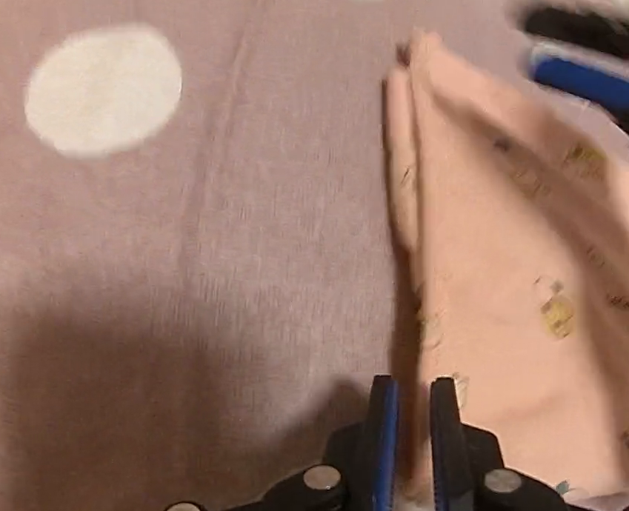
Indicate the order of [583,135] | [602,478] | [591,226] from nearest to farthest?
[602,478] → [591,226] → [583,135]

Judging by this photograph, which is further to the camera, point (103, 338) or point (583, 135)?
point (583, 135)

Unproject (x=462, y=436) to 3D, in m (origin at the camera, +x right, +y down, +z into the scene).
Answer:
(0.030, 0.039, 0.088)

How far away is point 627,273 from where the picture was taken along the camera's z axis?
0.193 meters

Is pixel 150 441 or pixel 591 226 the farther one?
pixel 591 226

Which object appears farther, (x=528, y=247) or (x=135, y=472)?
(x=528, y=247)

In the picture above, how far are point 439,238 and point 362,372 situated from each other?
5.5 centimetres

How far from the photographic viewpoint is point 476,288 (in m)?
0.151

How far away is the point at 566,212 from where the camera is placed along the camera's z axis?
19.7cm

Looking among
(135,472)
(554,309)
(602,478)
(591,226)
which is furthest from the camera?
(591,226)

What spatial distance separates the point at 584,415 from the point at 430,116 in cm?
13.8

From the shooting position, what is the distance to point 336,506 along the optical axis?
0.238ft

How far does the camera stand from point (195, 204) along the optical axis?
0.436 feet

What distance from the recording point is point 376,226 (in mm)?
153

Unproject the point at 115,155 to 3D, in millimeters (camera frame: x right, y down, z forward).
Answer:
(-63, -31, 130)

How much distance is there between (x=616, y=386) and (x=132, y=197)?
20.0cm

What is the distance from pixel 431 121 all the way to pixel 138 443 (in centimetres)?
15.8

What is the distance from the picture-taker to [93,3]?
0.155m

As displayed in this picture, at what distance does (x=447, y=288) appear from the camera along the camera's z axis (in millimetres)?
144

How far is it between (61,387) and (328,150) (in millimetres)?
116

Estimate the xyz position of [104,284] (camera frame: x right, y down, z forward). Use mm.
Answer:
(-56, 7, 112)

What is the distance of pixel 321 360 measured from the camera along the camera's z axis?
0.124 m

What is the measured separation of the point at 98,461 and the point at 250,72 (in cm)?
14.0
